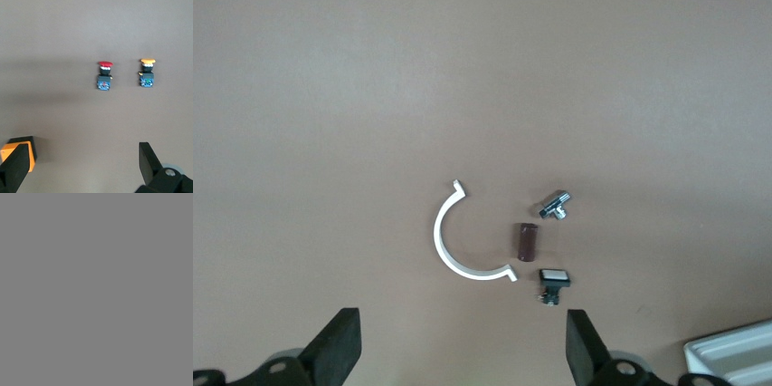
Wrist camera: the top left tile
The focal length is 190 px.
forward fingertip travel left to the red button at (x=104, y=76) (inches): 14
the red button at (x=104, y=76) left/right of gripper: right
